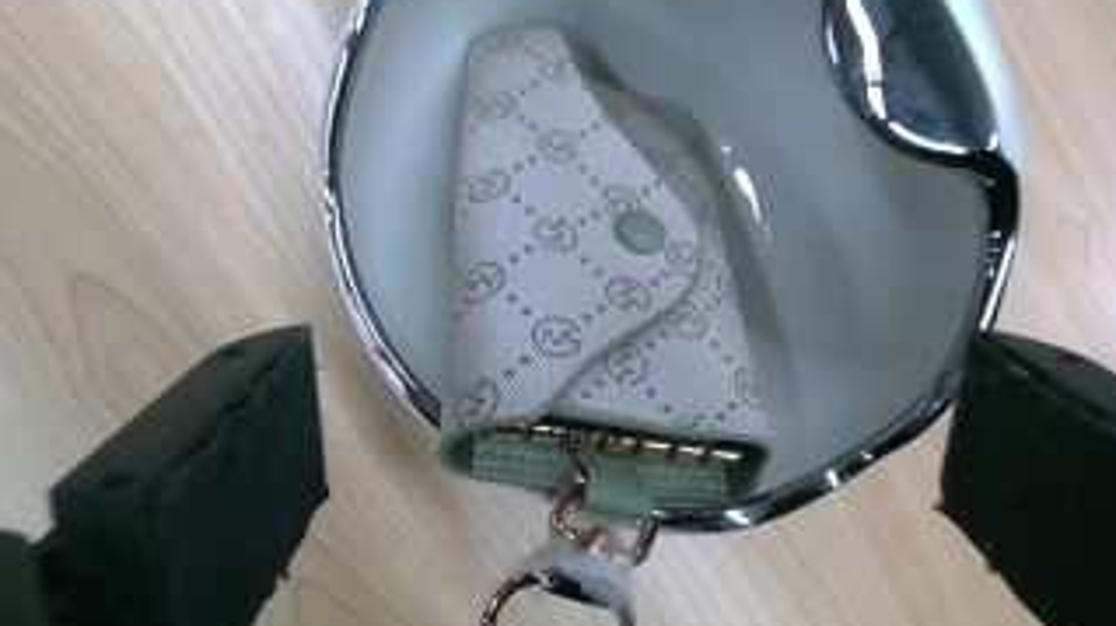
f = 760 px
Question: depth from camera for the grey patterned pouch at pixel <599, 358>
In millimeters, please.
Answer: 134 millimeters

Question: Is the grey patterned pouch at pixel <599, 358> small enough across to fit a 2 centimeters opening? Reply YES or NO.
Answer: NO

